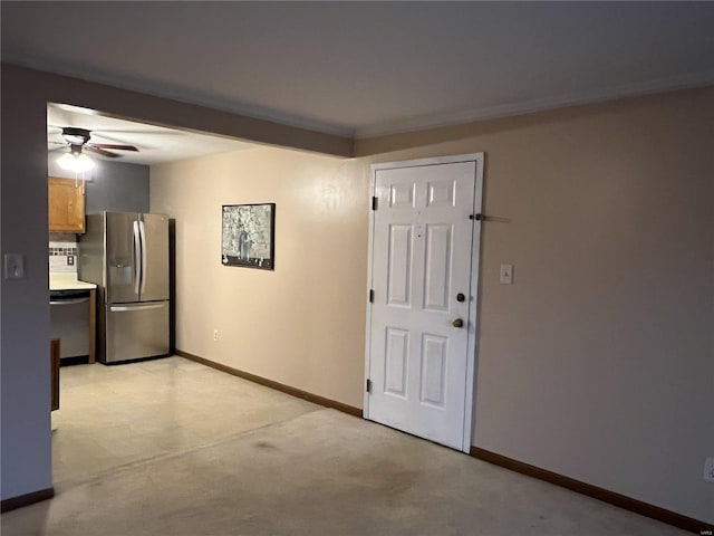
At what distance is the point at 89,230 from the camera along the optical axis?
571 centimetres

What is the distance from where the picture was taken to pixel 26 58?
8.17 feet

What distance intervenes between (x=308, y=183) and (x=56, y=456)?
8.90 ft

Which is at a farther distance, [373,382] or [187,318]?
[187,318]

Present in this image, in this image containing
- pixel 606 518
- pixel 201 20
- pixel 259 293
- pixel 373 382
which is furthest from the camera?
pixel 259 293

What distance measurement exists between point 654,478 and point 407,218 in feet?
7.05

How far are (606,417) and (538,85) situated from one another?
1856mm

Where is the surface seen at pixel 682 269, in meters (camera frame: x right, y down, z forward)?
(1.64, 0.01, 2.60)

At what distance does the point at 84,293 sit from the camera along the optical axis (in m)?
5.54

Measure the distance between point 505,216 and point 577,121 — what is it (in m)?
0.67

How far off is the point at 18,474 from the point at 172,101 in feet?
7.10

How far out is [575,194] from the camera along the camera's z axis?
2.94 meters

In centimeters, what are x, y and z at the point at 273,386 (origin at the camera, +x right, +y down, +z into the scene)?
(-79, 113, 490)

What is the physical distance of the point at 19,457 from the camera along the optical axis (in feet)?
8.57

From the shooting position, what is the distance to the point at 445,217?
3520mm

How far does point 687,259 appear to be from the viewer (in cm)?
258

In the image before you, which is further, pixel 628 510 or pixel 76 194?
pixel 76 194

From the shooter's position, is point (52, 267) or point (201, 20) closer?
point (201, 20)

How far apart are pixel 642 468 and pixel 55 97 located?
3623mm

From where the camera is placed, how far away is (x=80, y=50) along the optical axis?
94.3 inches

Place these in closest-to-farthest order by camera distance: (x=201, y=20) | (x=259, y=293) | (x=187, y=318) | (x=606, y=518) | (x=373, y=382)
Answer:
(x=201, y=20) < (x=606, y=518) < (x=373, y=382) < (x=259, y=293) < (x=187, y=318)

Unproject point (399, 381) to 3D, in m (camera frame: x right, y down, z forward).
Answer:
(0.32, 0.85, 3.85)

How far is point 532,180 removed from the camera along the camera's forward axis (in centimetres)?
312
